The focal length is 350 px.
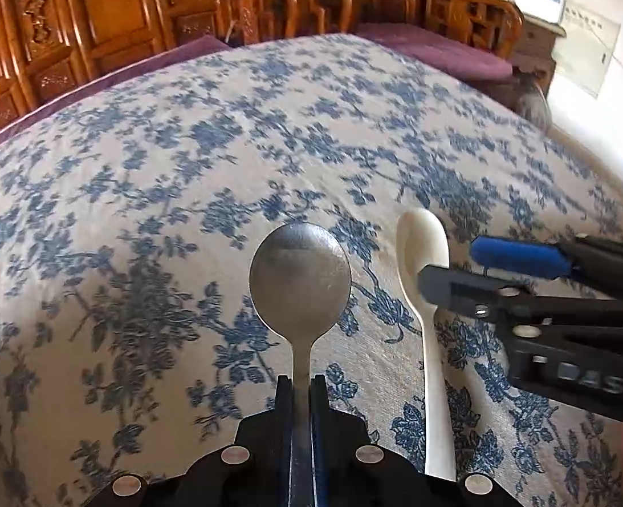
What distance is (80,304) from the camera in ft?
0.591

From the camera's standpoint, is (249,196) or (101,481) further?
(249,196)

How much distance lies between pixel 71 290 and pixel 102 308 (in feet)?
0.110

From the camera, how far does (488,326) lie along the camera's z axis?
0.569ft

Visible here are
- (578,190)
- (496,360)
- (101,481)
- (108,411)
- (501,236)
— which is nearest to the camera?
(101,481)

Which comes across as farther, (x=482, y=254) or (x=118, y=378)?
(x=482, y=254)

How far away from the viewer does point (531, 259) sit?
0.154 metres

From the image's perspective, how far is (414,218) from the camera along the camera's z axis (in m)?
0.201

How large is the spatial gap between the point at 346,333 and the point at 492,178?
0.198 m

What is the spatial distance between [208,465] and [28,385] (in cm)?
16.0

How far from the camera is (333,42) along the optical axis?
1.744ft

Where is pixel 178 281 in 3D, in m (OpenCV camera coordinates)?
(-0.076, 0.015, 0.192)

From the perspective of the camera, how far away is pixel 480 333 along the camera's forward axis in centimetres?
17.1

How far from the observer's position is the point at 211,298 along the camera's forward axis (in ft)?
0.604

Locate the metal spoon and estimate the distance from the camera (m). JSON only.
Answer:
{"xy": [301, 282], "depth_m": 0.143}

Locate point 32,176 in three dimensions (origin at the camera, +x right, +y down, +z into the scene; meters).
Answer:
(-0.299, -0.096, 0.286)

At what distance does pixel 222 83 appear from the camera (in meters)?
0.395

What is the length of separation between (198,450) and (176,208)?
6.48 inches
